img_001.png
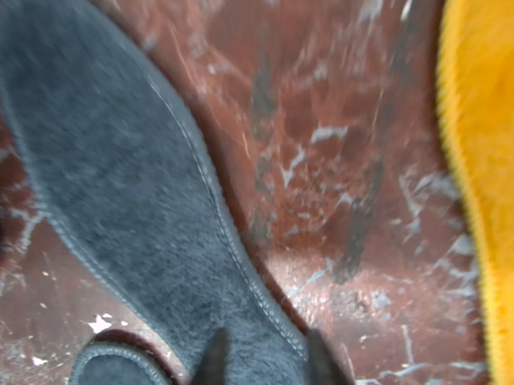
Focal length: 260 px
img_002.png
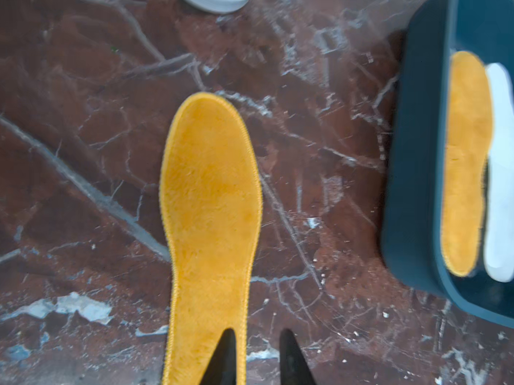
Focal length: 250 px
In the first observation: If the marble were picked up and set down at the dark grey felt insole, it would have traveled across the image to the left.
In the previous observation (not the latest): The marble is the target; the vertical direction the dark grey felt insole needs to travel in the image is up.
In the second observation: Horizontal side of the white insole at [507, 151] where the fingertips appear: left
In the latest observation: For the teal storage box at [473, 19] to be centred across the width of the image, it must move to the left.
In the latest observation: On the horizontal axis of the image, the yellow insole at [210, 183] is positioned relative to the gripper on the left.
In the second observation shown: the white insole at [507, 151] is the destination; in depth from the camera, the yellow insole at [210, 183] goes farther
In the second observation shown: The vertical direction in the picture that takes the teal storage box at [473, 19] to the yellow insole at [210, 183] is down.
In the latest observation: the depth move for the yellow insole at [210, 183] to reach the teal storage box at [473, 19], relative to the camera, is farther
